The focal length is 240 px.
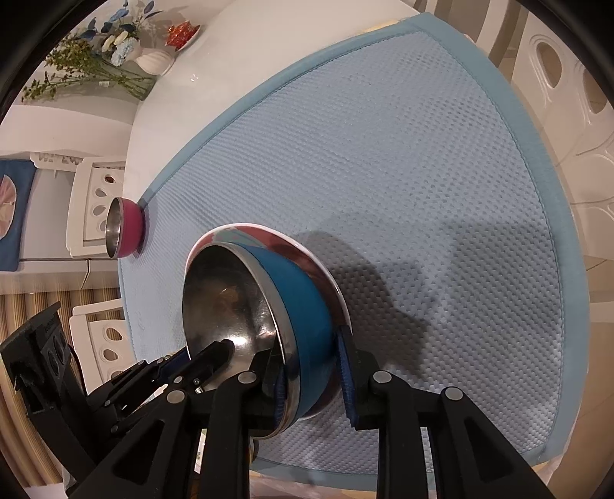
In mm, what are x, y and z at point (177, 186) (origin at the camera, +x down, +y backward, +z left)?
(-107, -258, 168)

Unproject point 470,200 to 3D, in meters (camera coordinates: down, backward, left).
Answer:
(-0.043, -0.118, -0.099)

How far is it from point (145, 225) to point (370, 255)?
34.5cm

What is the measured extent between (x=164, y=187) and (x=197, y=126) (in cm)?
9.7

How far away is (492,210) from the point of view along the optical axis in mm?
111

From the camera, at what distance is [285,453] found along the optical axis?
0.604 feet

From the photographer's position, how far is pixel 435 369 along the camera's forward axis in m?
0.13

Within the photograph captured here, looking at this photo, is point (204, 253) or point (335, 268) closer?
point (204, 253)

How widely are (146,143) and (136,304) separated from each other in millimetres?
329

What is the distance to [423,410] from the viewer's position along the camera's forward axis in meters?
0.06

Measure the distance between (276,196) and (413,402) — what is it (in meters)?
0.17

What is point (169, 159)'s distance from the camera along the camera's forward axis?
0.29 m

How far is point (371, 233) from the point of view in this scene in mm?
148

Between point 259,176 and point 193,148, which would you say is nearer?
point 259,176

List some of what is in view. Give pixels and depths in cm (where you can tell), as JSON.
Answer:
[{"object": "small red dish", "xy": [182, 32]}, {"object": "small pink bowl", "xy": [127, 227], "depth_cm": 28.4}]

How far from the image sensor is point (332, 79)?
15.3 cm

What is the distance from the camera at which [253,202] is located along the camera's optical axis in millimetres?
193

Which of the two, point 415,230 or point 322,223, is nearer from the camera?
point 415,230
